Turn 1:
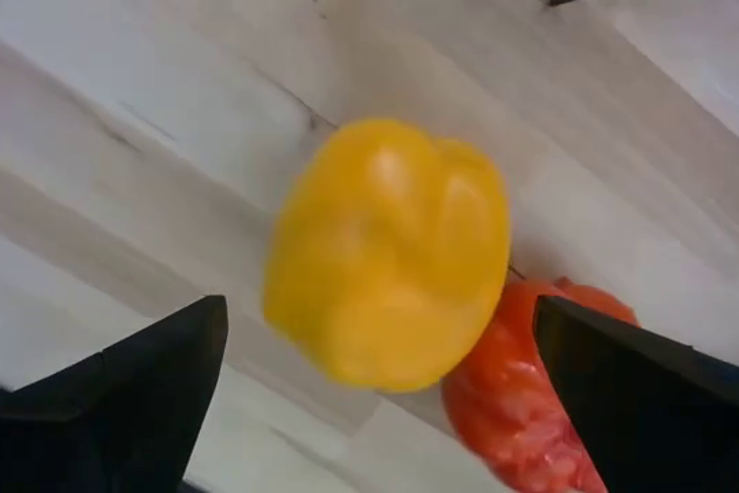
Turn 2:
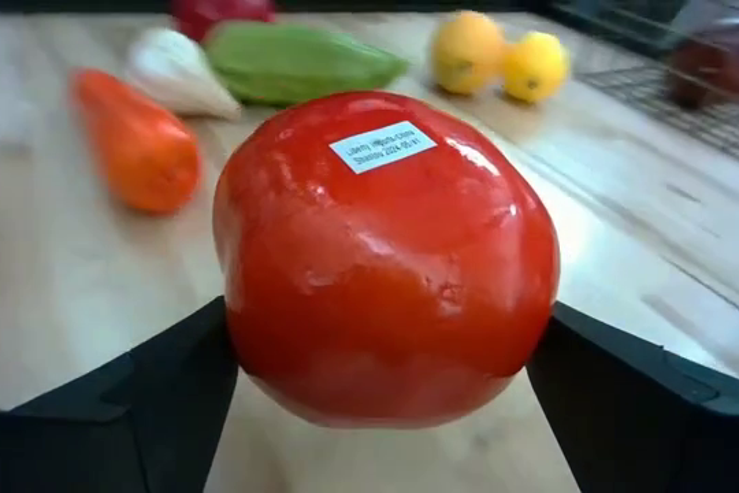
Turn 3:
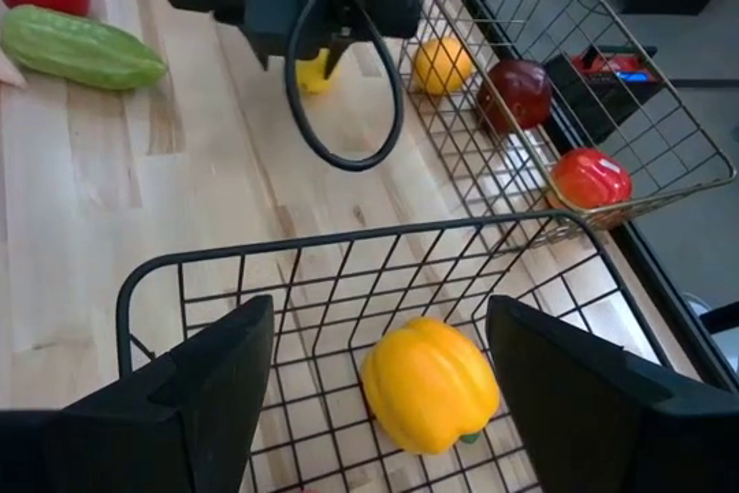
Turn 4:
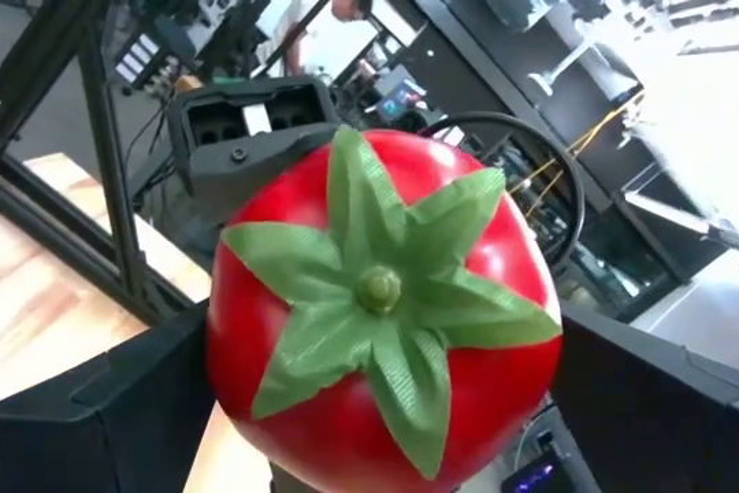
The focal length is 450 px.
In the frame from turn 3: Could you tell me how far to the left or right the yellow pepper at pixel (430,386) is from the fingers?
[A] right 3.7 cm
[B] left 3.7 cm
A
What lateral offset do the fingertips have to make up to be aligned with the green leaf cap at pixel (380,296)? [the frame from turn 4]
Left 0.6 cm.
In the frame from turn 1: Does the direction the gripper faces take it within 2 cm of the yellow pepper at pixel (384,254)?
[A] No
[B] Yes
B
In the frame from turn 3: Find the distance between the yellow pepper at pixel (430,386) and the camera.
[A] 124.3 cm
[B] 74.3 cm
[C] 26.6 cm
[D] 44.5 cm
C
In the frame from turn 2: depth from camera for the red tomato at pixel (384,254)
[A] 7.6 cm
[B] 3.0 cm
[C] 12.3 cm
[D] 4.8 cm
A
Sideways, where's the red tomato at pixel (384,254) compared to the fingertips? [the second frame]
Left 0.5 cm.
